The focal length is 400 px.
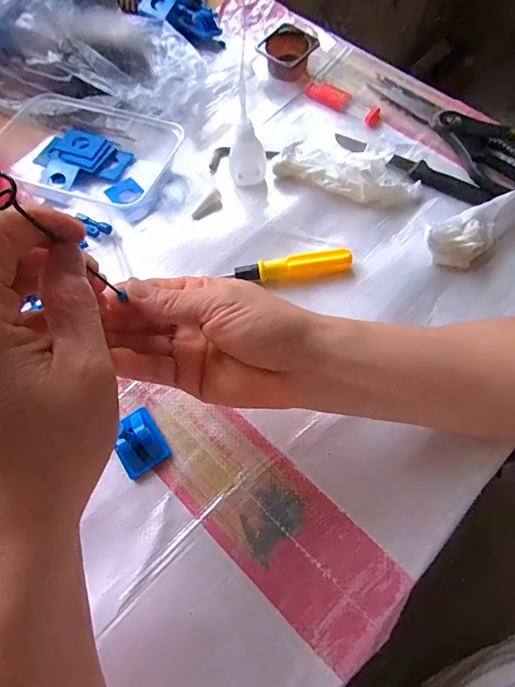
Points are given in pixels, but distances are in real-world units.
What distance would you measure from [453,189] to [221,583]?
39.2cm

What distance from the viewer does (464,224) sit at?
0.341 meters

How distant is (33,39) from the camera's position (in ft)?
1.265

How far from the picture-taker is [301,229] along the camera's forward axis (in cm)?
37.5

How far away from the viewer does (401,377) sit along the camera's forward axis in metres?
0.238

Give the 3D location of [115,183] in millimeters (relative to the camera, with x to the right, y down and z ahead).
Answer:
(-142, -159, 402)

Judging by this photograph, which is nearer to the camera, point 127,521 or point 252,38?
point 127,521

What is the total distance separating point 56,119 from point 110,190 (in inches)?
4.44

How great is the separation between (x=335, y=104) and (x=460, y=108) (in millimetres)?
129

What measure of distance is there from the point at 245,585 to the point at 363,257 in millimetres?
275

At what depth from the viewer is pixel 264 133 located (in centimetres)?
44.1

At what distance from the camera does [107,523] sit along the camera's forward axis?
287mm

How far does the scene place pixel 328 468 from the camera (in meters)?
0.296

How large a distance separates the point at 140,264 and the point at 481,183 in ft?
1.074

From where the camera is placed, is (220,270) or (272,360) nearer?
(272,360)

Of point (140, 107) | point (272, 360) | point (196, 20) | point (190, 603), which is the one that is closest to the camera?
point (272, 360)

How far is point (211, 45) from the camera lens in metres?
0.475

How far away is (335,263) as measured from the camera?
1.139ft

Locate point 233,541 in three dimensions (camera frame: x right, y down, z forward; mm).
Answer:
(-16, 136, 279)

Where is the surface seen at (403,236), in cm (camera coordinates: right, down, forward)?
(13.3, -9.7, 36.8)

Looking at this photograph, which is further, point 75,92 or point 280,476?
point 75,92

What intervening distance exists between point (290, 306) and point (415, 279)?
0.162 meters

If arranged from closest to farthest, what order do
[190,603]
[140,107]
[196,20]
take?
[190,603], [140,107], [196,20]
